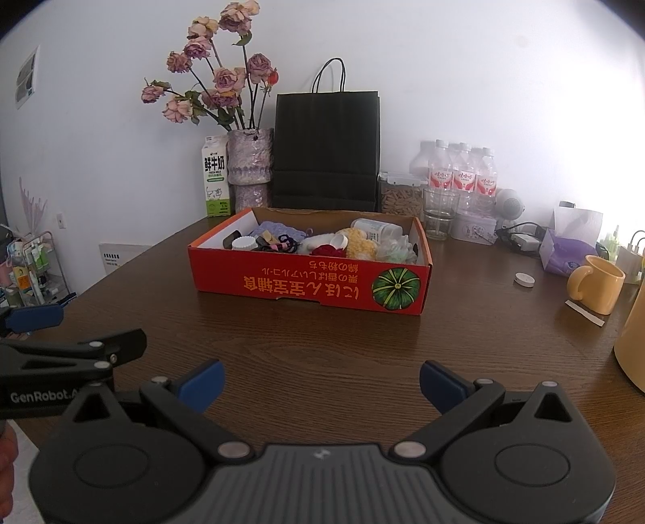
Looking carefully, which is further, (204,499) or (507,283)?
(507,283)

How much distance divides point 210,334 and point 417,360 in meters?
0.238

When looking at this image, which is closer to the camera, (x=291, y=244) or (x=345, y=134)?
(x=291, y=244)

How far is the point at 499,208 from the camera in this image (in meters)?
0.650

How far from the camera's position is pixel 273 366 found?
0.969ft

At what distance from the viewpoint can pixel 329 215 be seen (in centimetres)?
55.7

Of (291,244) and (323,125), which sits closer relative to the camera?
(291,244)

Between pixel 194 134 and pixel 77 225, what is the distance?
0.927m

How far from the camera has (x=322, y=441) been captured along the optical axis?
0.717 ft

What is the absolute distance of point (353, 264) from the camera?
0.352m

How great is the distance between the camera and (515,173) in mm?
639

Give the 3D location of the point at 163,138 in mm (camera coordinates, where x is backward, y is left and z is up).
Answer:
(-827, 547, 522)

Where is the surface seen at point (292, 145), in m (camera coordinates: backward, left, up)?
(-0.663, 0.073, 0.351)

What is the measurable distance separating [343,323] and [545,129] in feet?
2.523

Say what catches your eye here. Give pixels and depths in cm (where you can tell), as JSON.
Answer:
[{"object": "yellow sponge", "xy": [363, 244], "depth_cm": 43.6}, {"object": "glass", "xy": [440, 213]}, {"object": "white jar lid", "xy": [244, 244]}, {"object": "bluish cloth", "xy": [278, 231]}, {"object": "yellow mug", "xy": [597, 288]}, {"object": "tissue pack", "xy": [564, 253], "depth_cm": 47.4}]

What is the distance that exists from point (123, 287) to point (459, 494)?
55.4 cm

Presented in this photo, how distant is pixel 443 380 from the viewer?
4.13 inches

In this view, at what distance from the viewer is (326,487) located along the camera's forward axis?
0.044 m
